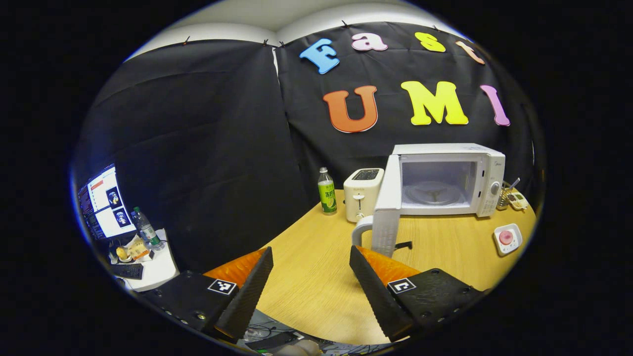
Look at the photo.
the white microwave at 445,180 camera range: 503 millimetres
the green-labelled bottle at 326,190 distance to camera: 577 millimetres
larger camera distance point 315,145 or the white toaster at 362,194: Point 315,145
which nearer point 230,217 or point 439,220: Point 439,220
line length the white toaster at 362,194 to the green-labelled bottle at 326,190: 152 millimetres
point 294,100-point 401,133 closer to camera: Point 401,133
